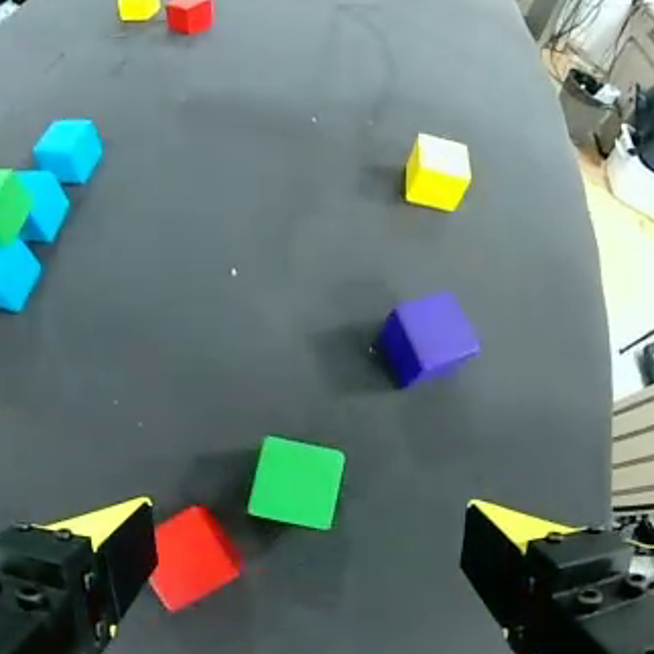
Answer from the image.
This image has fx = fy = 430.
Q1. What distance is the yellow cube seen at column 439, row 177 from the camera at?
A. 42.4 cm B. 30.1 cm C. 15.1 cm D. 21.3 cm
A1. D

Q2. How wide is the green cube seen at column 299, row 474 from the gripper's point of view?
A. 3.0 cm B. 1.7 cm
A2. A

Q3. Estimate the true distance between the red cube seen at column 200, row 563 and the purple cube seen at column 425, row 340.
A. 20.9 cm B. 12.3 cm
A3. B

